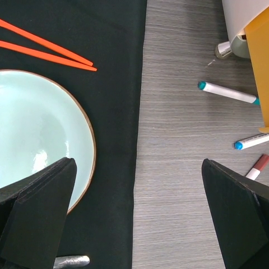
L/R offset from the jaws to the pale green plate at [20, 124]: 152 millimeters left
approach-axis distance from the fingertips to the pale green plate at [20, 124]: 108 millimeters
